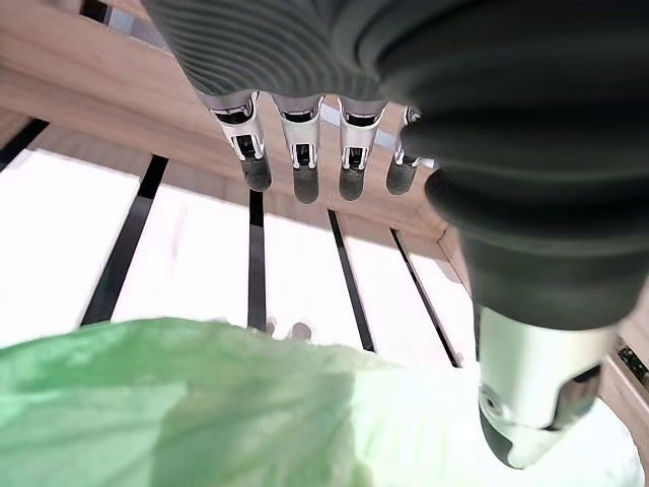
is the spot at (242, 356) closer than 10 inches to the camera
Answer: Yes.
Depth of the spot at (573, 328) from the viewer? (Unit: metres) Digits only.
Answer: 0.061
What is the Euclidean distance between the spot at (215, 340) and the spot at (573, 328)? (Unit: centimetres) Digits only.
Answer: 15.9
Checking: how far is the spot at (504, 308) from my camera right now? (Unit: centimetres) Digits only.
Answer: 6.7
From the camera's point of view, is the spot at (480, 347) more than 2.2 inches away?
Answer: Yes.
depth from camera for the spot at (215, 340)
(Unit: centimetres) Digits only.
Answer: 17.2
